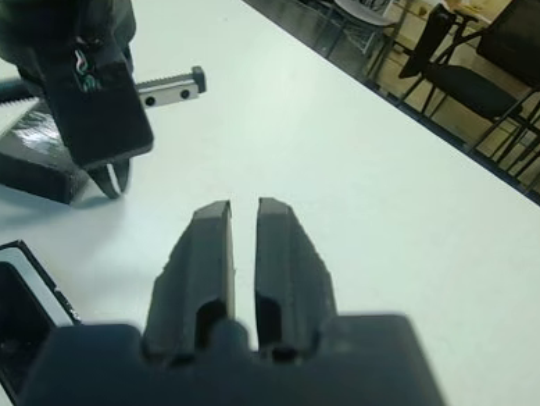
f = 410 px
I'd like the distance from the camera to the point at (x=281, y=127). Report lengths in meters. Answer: 0.454m.
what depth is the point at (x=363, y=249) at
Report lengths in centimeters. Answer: 34.4cm.
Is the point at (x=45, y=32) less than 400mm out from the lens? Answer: Yes.
